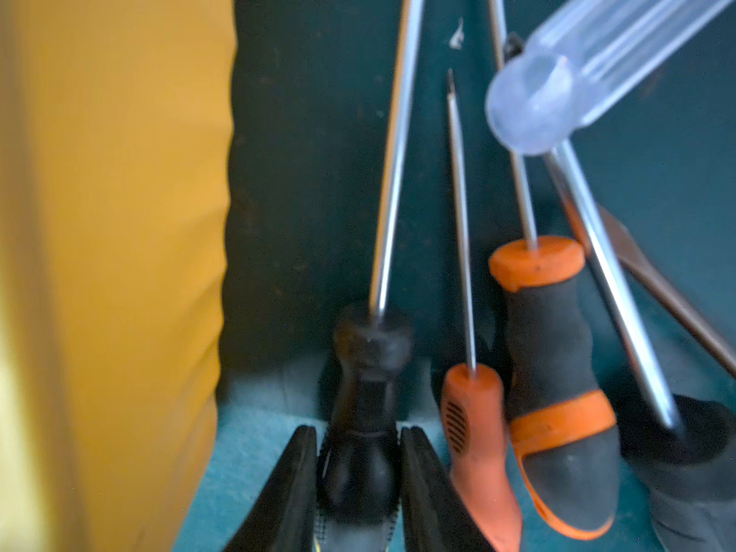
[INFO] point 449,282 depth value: 3.6 in.
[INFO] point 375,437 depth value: 3.2 in.
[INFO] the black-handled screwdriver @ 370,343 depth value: 3.0 in.
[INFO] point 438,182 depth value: 3.2 in.
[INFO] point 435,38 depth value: 2.8 in.
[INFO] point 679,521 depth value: 3.6 in.
